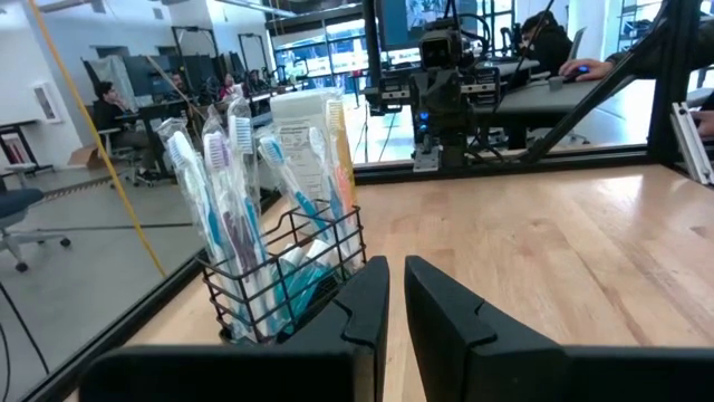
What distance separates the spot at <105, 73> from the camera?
~4.013 meters

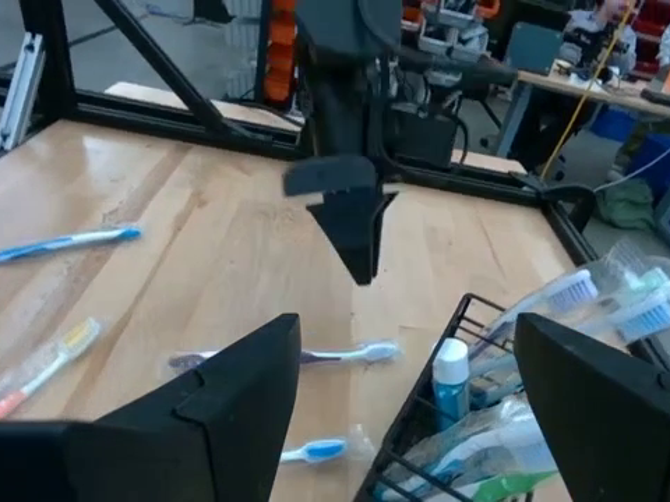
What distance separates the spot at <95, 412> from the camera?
~0.316 meters

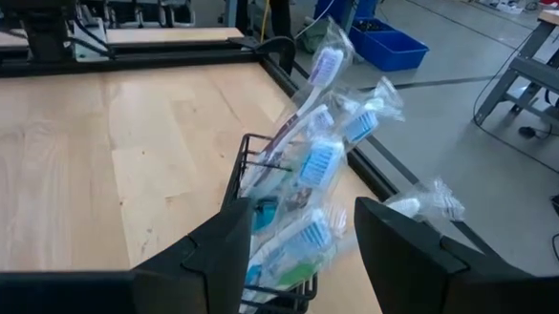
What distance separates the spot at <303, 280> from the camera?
~0.181 meters

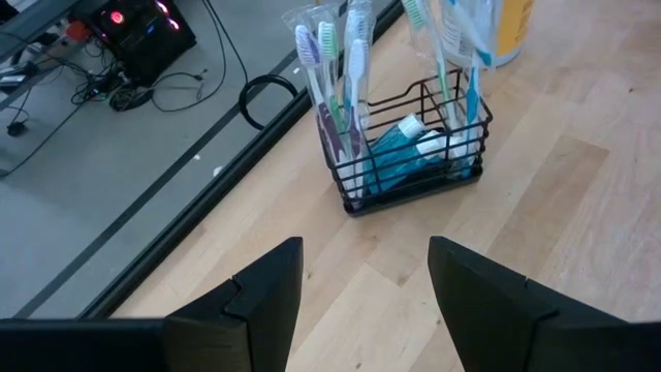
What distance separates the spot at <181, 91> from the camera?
~2.010 meters

